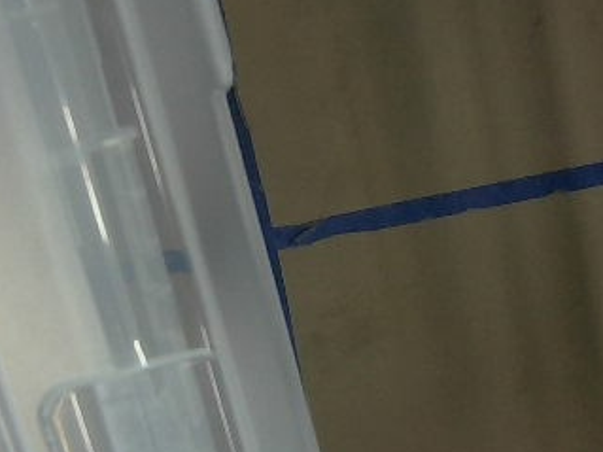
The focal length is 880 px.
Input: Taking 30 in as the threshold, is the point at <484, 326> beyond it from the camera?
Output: nope
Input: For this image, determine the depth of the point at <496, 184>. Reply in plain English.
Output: Its depth is about 14.2 in.
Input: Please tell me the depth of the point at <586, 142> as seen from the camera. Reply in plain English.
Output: The depth is 14.1 in.
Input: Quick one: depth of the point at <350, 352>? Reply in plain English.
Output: 14.8 in.
